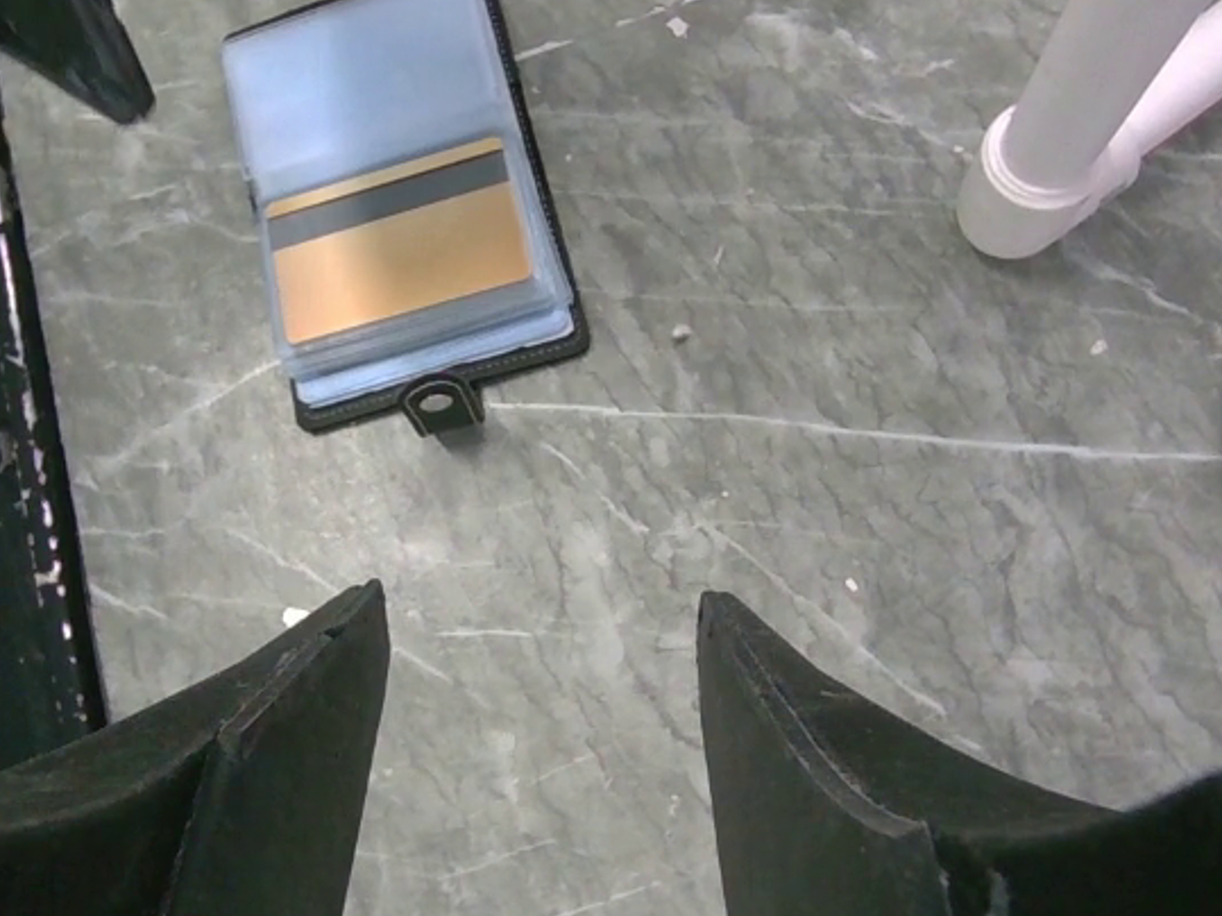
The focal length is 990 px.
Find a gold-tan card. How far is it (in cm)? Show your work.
Position in the image: (397, 241)
Edge pixels: (275, 274), (515, 206)
Size in pixels = √((515 − 275)² + (274 − 206)²) = 249 px
True size ≈ 8.5 cm
Distance from the camera = focal length × true size / size in pixels = 990 × 8.5 / 249 = 33.8 cm
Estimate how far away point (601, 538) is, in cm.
32.1
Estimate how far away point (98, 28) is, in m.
0.212
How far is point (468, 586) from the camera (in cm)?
32.5
